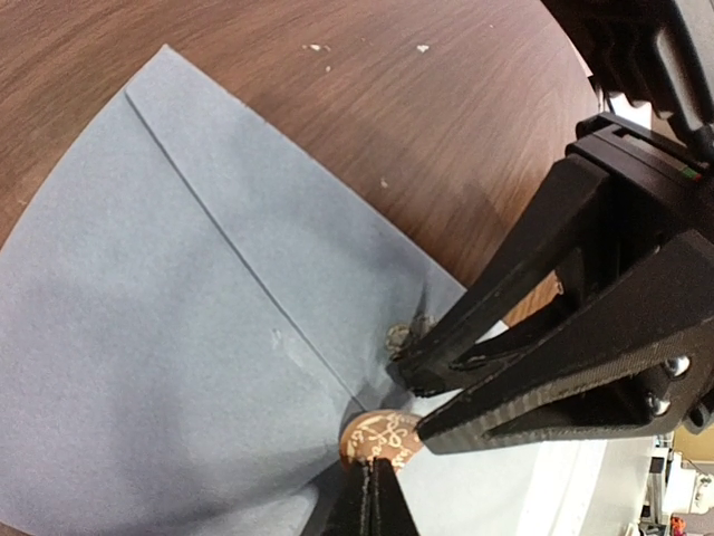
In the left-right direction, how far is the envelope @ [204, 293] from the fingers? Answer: 36 mm left
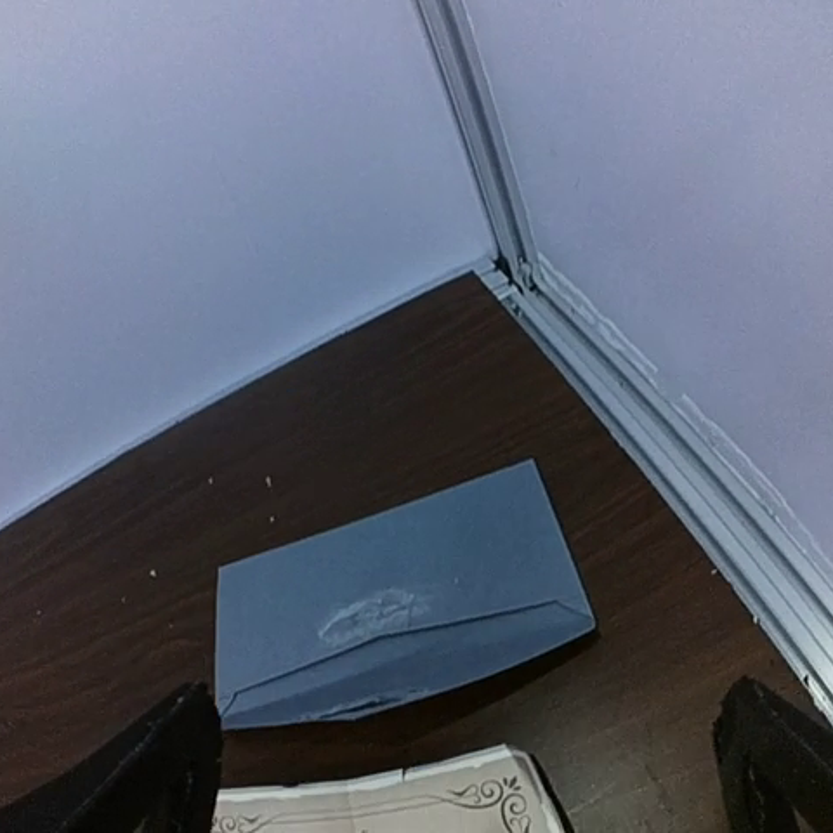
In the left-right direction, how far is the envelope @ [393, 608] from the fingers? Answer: 39 mm left
